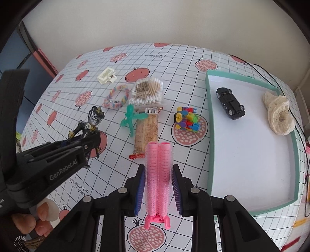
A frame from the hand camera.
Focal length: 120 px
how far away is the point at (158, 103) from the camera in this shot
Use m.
That's 0.219 m.
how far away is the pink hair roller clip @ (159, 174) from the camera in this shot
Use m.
That's 0.106 m.
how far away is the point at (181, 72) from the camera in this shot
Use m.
That's 0.275 m.
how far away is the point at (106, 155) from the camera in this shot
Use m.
That's 0.220 m.
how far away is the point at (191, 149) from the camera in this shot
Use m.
That's 0.197 m.
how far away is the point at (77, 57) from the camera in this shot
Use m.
That's 0.532 m.
